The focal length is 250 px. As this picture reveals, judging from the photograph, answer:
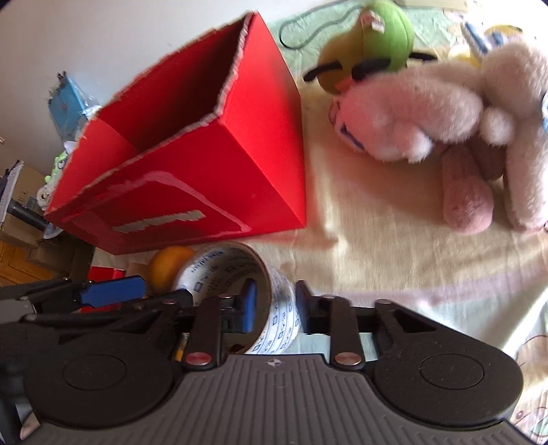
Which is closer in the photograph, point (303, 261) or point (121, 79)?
point (303, 261)

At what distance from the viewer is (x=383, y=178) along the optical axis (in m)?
0.21

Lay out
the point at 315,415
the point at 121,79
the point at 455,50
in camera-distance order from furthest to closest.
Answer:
the point at 121,79 > the point at 455,50 > the point at 315,415

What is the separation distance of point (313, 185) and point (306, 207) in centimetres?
2.3

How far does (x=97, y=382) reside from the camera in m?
0.04

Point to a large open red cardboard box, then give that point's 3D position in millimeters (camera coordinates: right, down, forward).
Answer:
(206, 178), at (-45, -28, 159)

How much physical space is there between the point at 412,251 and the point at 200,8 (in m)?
0.70

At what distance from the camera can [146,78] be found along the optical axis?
0.877 feet

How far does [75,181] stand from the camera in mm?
275

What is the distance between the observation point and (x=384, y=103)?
15.8cm

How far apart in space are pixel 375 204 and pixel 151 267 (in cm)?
19.5

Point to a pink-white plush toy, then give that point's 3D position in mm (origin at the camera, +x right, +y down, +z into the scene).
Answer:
[428,113], at (97, -68, 130)

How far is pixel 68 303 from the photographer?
5.03 inches

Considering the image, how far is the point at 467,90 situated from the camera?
0.11 m

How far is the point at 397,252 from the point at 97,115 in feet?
1.45

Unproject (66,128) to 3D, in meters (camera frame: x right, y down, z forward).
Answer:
(-0.821, -0.368, 0.703)

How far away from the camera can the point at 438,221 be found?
0.17m

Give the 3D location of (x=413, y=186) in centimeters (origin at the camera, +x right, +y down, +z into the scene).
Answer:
(11.6, -3.0, 19.2)

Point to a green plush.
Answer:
(380, 38)

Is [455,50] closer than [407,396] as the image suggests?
No
